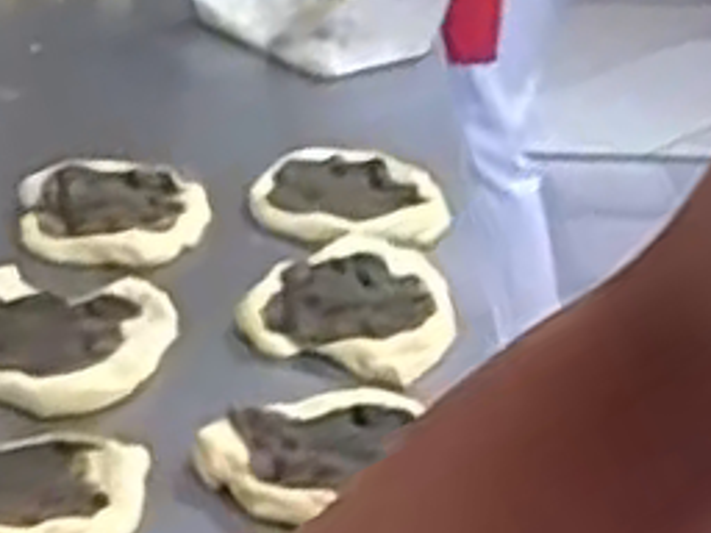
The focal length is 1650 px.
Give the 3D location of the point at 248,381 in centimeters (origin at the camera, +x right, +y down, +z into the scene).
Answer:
(-7.2, 7.8, 111.1)

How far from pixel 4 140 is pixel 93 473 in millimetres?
559

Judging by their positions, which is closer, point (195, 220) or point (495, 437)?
point (495, 437)

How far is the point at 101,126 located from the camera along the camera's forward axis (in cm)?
150.6

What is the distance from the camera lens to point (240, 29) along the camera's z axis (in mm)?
1702

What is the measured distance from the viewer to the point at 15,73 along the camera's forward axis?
1.607 metres

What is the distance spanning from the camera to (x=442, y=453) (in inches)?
17.20

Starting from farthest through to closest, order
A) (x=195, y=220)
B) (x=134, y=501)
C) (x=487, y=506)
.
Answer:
1. (x=195, y=220)
2. (x=134, y=501)
3. (x=487, y=506)

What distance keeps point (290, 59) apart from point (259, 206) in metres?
0.328

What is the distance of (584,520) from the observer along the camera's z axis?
0.433 m

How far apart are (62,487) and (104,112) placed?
63.6 cm

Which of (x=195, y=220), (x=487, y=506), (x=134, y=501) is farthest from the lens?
(x=195, y=220)

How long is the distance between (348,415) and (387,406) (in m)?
0.027

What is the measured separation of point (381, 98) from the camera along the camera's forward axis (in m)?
1.628

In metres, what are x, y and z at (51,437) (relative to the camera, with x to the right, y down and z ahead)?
(-0.190, 0.107, 1.017)

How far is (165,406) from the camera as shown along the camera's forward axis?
1072 mm

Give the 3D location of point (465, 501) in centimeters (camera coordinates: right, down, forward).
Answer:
(2.8, 6.1, 43.0)

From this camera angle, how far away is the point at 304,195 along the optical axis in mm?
1344

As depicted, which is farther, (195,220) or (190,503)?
(195,220)

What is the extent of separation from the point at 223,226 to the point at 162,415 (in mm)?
270

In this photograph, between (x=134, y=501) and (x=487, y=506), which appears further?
(x=134, y=501)

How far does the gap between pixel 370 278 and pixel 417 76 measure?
46.8 centimetres

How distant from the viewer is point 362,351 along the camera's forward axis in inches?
44.82
